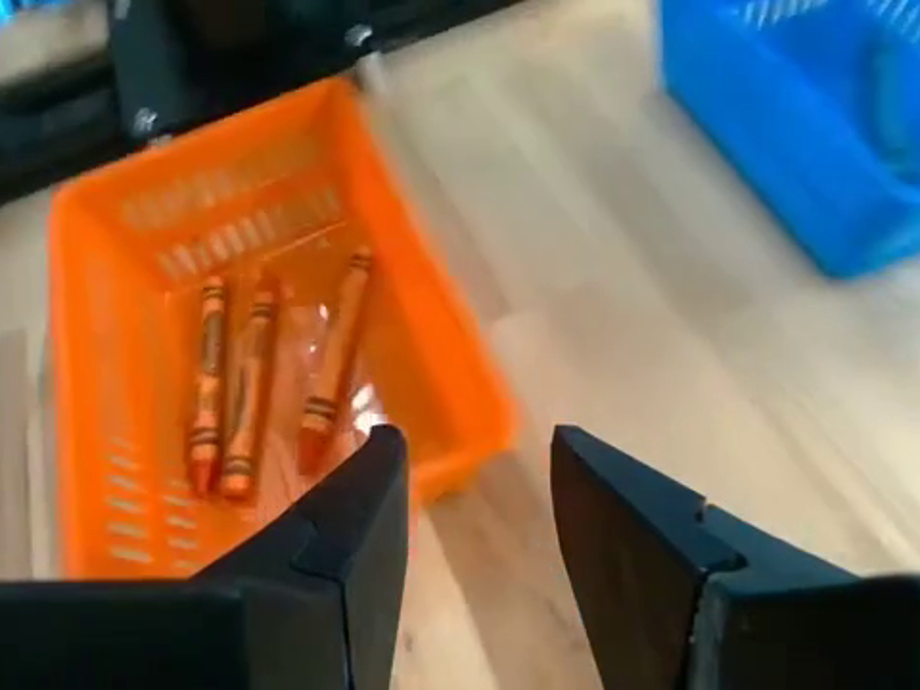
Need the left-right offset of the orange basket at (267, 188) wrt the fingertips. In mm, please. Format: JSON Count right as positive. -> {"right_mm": -75}
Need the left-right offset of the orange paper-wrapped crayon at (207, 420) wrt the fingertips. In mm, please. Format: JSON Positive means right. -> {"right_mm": -89}
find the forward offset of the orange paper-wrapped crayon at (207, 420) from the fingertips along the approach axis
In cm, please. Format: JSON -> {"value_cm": 9.8}
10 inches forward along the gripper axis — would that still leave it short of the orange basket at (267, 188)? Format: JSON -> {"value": false}
